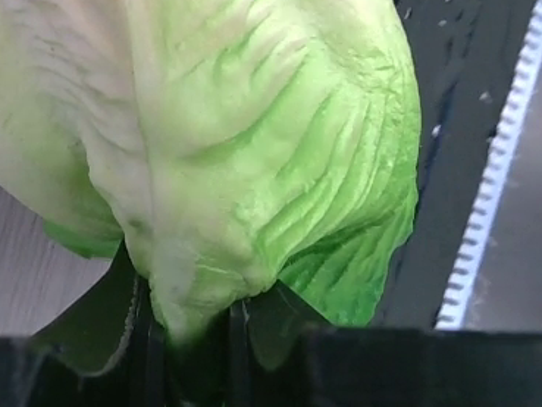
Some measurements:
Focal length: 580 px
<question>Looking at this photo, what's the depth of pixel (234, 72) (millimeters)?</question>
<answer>85 mm.</answer>
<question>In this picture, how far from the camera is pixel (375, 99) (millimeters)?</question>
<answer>100 mm.</answer>
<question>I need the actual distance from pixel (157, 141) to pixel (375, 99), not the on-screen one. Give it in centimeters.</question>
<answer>3.9 cm.</answer>
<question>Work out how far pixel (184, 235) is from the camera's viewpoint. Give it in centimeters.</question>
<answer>8.7 cm.</answer>
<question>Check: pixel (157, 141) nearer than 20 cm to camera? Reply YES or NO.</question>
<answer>YES.</answer>
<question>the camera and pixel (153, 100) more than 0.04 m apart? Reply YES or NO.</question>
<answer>YES.</answer>
